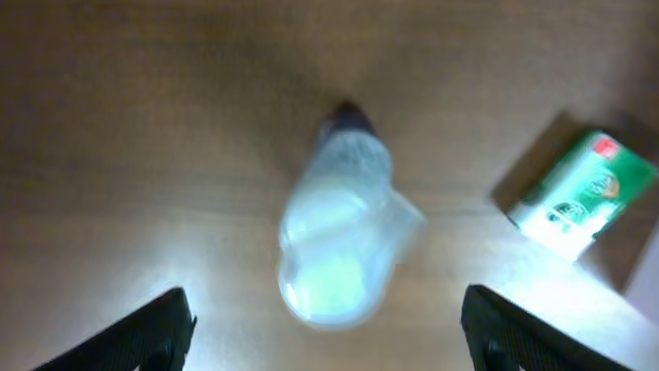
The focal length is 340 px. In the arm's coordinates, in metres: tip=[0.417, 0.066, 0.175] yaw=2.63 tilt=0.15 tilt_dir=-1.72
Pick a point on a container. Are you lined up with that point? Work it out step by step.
Container: pixel (582, 196)
Spot straight below the gripper: (337, 218)
Offset right in the picture ≈ 0.175 m
Offset up in the picture ≈ -0.019 m, after correcting for the viewing angle (in raw pixels, the point is above the landing spot)
Picture right, in the arm's axes = (cos(yaw), sin(yaw)) = (cos(2.63), sin(2.63)) = (-0.872, 0.490)
Picture up, in the arm's axes = (-sin(yaw), cos(yaw)) = (-0.490, -0.872)
Move = offset right * picture right + offset up * picture up = 0.175 * (-0.872, 0.490) + (-0.019) * (-0.490, -0.872) = (-0.143, 0.102) m
Goal = tip + move = (0.417, 0.066) + (-0.143, 0.102) = (0.274, 0.168) m
Distance to move = sqrt((-0.143)^2 + 0.102^2) = 0.176 m
Lined up (within 0.02 m)? 0.176 >= 0.02, so no
